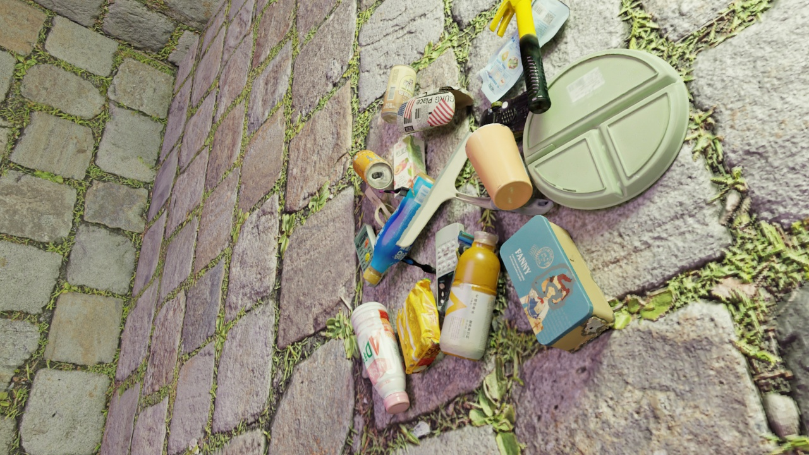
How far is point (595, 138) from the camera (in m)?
0.767
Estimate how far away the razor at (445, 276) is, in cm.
91.2
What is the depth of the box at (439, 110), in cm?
108.2
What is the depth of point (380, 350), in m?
0.962
